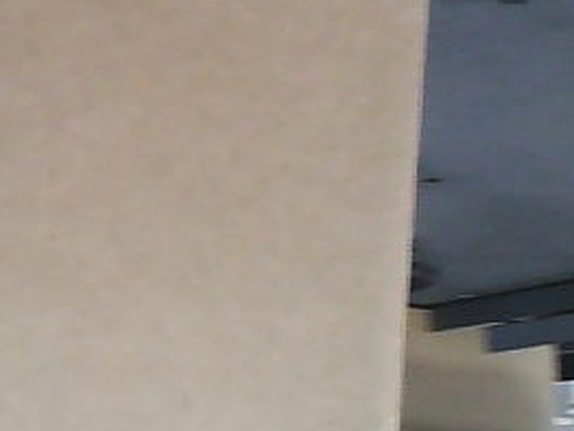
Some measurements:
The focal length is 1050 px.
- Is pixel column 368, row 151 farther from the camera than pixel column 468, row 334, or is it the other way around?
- I think pixel column 468, row 334.
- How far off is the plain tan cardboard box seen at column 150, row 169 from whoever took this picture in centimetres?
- Roughly 9.7 cm from the viewpoint.
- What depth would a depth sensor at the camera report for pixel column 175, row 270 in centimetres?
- 9.7 cm, roughly.
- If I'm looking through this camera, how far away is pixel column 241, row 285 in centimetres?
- It's about 9.8 cm away.
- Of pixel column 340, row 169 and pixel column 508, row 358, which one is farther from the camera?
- That's pixel column 508, row 358.
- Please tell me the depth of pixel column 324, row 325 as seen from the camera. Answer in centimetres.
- It's roughly 9.8 cm from the lens.
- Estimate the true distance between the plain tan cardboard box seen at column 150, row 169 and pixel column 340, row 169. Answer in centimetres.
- Roughly 1.8 cm.
